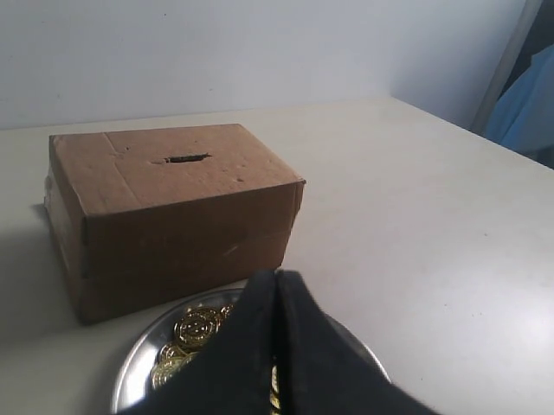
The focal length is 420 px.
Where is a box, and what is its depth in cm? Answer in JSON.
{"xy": [170, 213], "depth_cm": 32.5}
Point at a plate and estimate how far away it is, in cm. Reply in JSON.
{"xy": [132, 388], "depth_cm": 29.3}
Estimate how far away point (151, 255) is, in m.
0.34
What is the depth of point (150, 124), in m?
0.69
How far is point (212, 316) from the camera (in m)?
0.35
